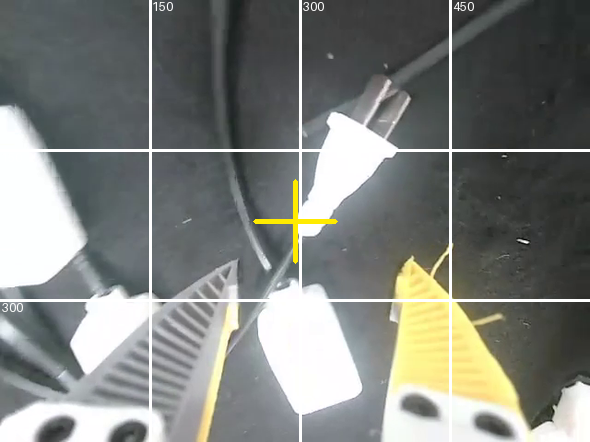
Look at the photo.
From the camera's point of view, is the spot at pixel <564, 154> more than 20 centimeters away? No
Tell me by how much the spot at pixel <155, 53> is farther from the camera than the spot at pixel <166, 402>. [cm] 4.9
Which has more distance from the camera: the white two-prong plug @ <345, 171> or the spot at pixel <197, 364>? white two-prong plug @ <345, 171>
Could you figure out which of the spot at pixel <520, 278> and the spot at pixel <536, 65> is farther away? spot at pixel <520, 278>
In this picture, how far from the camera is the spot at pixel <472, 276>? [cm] 16.8
